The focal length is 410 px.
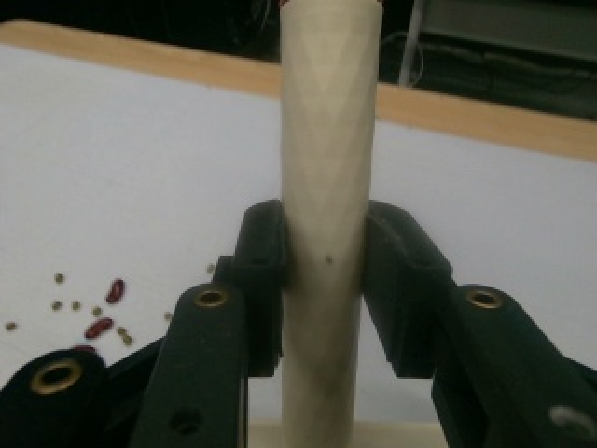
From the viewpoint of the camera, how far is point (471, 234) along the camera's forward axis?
27.3 cm

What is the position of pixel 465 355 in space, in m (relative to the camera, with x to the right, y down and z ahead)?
(0.026, 0.021, 0.064)

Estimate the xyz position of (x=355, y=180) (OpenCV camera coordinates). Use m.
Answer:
(0.012, -0.009, 0.087)

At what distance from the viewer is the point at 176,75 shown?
45.4cm

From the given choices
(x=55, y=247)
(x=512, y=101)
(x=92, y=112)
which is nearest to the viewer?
(x=55, y=247)

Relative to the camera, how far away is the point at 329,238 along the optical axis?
90mm

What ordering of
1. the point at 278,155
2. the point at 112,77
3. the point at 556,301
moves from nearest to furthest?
the point at 556,301, the point at 278,155, the point at 112,77

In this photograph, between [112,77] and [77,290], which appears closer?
[77,290]

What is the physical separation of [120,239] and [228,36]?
5.088ft

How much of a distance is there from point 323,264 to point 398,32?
1.681m

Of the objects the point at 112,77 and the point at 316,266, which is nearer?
the point at 316,266

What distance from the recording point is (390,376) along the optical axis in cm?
20.9

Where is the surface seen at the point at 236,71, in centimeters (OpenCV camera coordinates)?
(-7.2, -17.4, 46.1)

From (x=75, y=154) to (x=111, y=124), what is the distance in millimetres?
46

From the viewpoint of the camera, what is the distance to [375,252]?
0.088 metres

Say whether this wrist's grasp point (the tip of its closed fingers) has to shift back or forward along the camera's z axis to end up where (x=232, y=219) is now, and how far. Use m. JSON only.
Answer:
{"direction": "forward", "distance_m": 0.171}

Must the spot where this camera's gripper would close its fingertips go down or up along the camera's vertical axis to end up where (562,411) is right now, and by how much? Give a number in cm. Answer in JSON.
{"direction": "down", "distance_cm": 1.6}

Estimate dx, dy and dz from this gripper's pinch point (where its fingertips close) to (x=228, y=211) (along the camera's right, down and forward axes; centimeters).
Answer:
(-5.6, -1.5, 17.6)

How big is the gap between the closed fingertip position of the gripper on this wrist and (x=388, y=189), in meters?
0.202

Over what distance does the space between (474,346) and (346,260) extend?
1.43 inches

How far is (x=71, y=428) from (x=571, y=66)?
1.952m

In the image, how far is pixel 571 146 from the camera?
14.37 inches

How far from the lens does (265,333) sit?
77 millimetres

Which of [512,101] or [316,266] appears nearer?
[316,266]

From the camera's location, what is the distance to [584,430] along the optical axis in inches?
1.89

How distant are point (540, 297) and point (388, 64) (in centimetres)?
159.8

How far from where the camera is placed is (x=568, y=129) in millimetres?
383
